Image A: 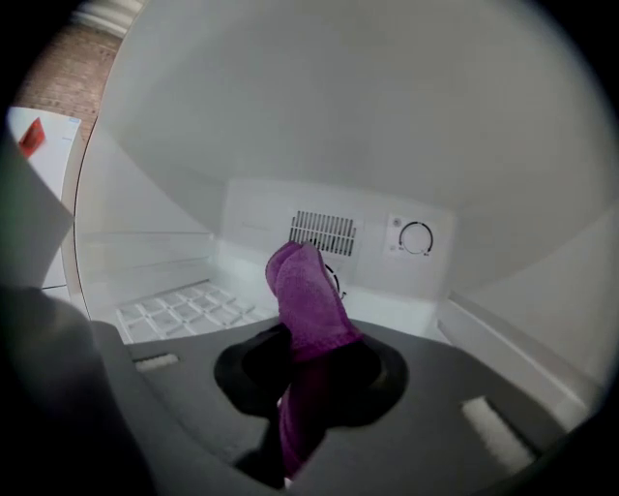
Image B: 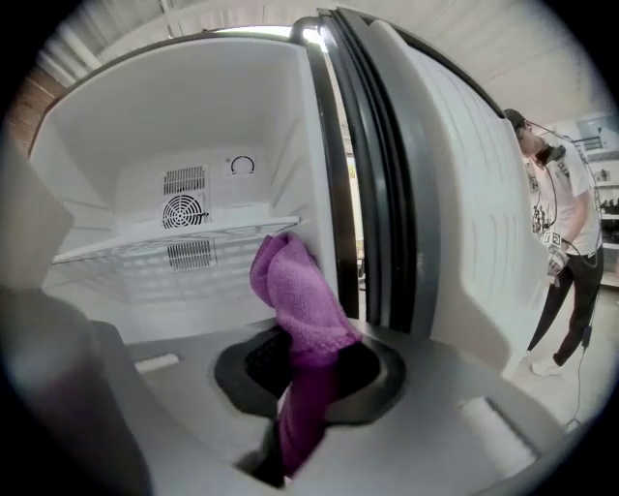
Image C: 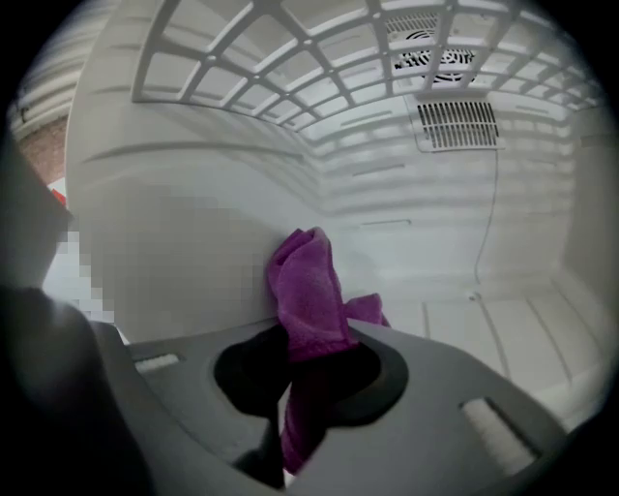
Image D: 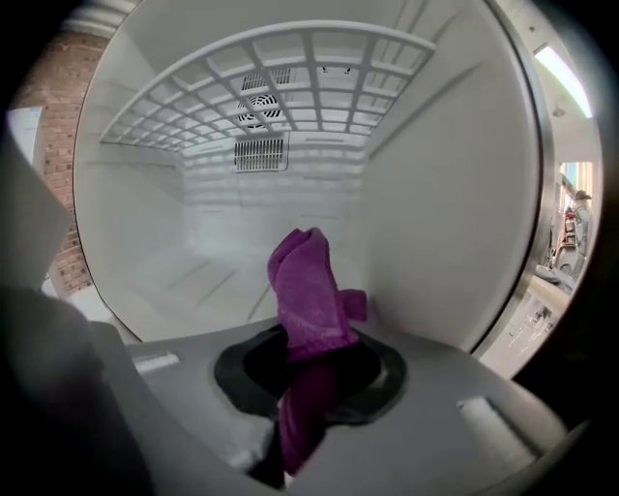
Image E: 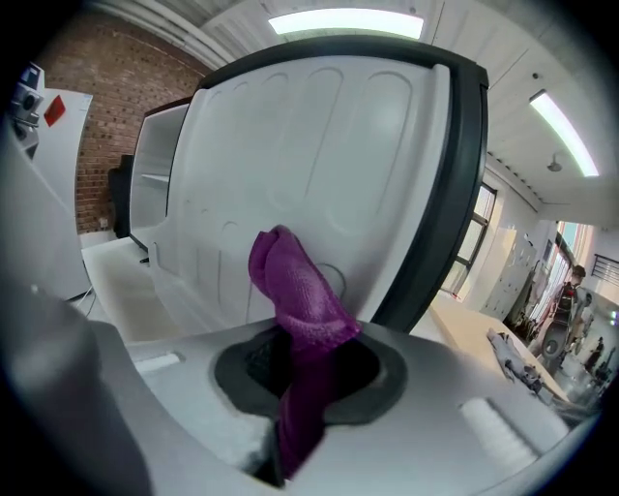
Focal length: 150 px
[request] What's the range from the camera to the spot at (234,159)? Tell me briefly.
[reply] About 13.7 cm.
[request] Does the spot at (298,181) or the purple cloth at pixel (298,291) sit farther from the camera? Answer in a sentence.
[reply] The spot at (298,181), it's more distant.
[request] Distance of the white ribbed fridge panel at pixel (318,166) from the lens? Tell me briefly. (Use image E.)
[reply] Depth: 10.5 cm.
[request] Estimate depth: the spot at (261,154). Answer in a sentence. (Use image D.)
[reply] The camera is 20.3 cm from the spot at (261,154).
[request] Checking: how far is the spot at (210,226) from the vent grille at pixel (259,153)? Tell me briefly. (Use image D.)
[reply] Best guess: 16.2 cm.
